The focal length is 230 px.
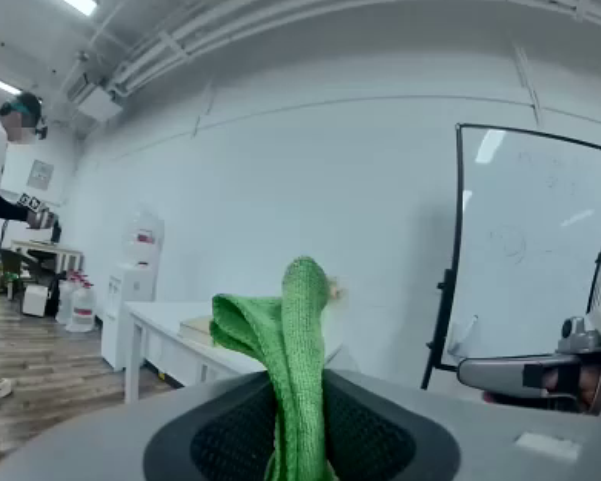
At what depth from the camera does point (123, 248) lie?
1.716m

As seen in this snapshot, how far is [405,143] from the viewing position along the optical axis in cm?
119.5

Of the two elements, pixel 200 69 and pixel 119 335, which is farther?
pixel 200 69

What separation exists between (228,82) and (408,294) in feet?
8.173

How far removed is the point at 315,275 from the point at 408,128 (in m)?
1.421

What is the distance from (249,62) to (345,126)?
1.507m

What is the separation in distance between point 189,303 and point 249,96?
1.773m

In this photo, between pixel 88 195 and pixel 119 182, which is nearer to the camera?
pixel 119 182

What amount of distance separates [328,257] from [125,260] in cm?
171.4

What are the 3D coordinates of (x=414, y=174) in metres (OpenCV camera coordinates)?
(0.601, -0.354, 1.140)

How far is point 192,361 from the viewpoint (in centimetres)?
151.5

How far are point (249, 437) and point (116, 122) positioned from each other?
212.42 inches

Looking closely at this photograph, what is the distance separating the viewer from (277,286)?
1325mm

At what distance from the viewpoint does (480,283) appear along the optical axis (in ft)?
2.209

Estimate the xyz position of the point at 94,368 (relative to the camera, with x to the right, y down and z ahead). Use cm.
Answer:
(-172.0, 104.7, 138.3)

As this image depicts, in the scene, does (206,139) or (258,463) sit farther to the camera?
(206,139)

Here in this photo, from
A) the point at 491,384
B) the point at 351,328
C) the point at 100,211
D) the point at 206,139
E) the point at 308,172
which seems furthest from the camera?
the point at 100,211

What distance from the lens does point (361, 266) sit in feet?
3.779

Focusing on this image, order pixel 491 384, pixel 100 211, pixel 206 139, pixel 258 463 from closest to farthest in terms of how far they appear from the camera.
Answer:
pixel 258 463 → pixel 491 384 → pixel 206 139 → pixel 100 211

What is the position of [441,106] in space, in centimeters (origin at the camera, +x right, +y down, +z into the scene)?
(82.8, -79.4, 114.3)

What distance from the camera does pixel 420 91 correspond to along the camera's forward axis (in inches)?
47.95

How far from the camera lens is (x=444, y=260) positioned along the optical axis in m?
0.994

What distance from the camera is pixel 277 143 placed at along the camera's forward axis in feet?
5.177
